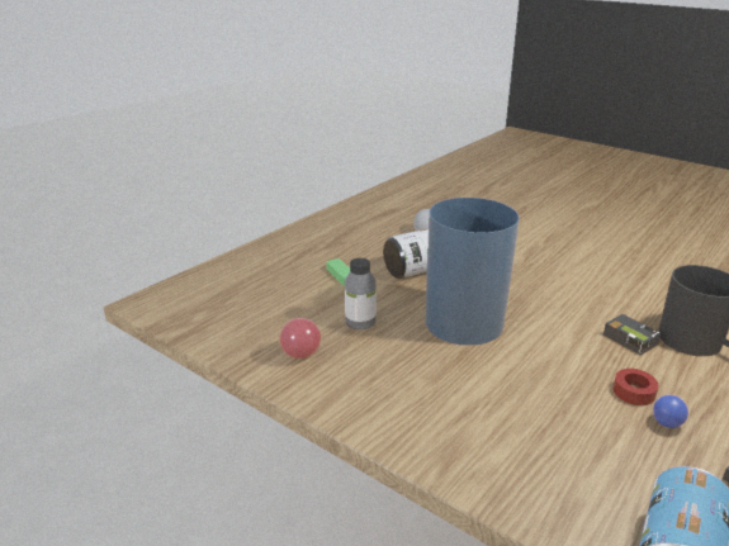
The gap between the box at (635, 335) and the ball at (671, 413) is 12.3 cm.
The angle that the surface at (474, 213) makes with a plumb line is 0 degrees.
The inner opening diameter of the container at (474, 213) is 12.4 cm.
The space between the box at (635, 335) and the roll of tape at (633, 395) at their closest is 6.3 cm.
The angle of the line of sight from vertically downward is 61 degrees.
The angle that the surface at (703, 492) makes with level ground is 5 degrees.
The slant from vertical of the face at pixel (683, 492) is 70 degrees.
